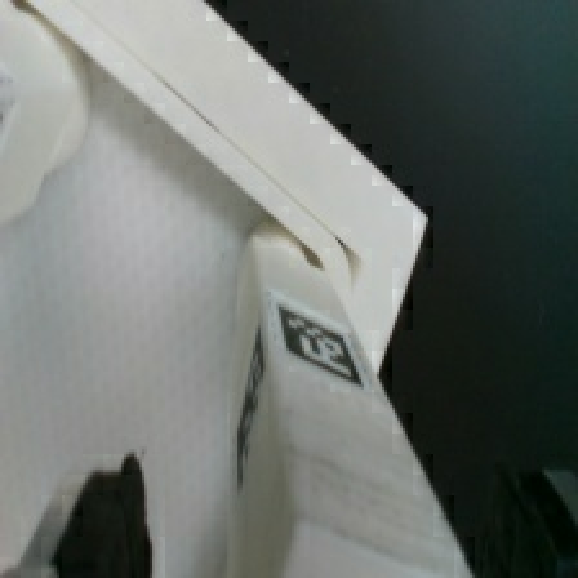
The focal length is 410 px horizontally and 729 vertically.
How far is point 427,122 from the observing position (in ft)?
0.624

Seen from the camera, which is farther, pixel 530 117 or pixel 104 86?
pixel 530 117

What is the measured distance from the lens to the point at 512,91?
19.3cm

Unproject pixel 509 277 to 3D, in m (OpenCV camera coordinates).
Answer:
(0.110, -0.002, 0.208)

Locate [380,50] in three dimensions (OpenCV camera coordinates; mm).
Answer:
(39, -59, 182)

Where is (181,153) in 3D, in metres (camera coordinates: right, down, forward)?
(-0.048, -0.032, 0.176)

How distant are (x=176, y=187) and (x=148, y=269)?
2.5cm

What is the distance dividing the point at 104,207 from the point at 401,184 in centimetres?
13.3

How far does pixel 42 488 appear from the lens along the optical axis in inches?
7.56

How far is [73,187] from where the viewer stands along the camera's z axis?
6.76 inches

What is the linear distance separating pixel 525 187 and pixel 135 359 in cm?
19.3

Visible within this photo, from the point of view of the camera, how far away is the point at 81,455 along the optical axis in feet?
0.629

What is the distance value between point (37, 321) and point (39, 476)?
0.043 metres

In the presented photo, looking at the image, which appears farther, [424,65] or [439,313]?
[439,313]

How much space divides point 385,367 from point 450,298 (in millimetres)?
38

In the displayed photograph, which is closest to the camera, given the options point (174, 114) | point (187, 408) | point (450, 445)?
point (174, 114)

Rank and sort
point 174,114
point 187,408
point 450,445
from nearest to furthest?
point 174,114
point 187,408
point 450,445

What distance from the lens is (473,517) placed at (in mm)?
229

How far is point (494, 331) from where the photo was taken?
0.212m

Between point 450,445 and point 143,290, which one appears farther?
point 450,445

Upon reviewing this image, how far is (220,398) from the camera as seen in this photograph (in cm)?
19.6

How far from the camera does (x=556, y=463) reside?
23.0 centimetres
